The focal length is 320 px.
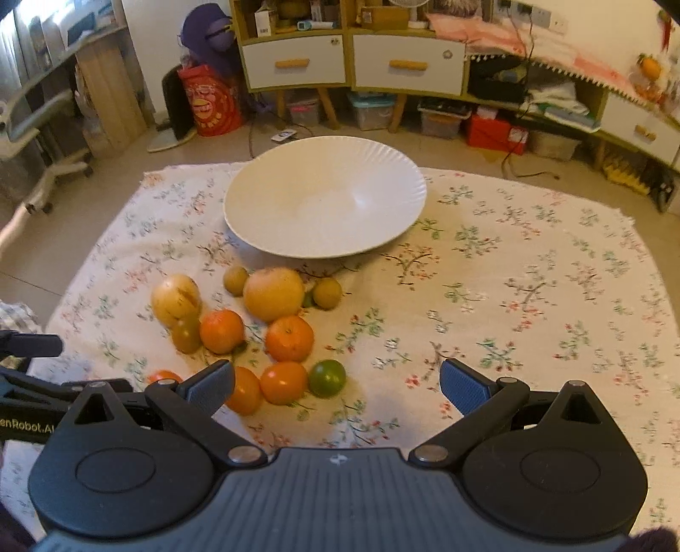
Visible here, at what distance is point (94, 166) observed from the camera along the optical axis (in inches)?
51.61

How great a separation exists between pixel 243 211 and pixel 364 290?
151mm

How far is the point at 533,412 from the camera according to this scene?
3.00 inches

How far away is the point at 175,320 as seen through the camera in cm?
25.7

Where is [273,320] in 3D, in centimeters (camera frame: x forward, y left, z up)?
(25.5, 5.2, -2.6)

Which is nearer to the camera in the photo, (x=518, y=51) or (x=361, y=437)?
(x=361, y=437)

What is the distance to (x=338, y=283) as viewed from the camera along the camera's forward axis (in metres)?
0.288

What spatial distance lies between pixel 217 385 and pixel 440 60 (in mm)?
1085

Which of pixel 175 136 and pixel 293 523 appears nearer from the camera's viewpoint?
pixel 293 523

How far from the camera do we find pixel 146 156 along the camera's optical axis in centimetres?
123.1

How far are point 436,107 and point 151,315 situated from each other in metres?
1.084

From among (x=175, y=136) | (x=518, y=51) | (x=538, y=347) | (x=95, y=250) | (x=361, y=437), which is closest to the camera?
(x=361, y=437)

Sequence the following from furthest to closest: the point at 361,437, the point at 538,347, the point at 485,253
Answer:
the point at 485,253 → the point at 538,347 → the point at 361,437

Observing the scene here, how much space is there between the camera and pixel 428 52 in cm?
76.8

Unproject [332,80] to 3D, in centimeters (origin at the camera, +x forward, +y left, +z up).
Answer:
(92.5, 1.8, 72.0)

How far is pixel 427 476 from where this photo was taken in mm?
50

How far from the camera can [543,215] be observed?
0.323 m

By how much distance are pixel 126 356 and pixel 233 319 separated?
0.130m

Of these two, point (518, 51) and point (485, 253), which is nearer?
point (485, 253)

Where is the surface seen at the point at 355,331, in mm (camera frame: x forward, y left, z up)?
(260, -15, -35)

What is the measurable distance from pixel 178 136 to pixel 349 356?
138.5 cm

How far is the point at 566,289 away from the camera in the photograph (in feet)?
0.853

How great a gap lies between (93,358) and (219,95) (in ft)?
4.017
